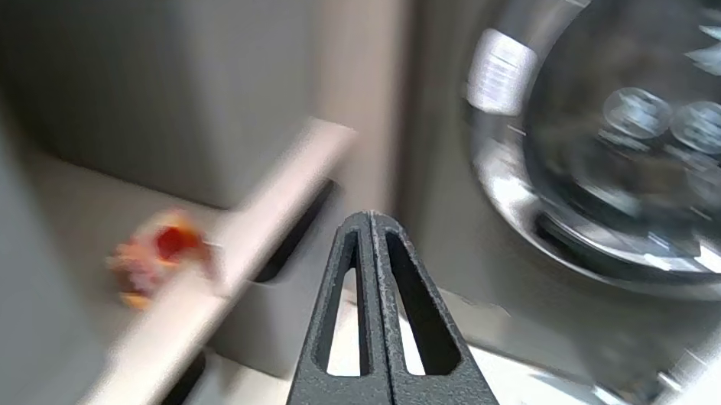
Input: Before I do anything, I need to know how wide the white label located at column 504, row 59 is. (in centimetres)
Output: My estimate is 6.8 cm.
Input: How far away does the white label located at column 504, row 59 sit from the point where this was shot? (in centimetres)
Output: It's roughly 60.4 cm from the lens.
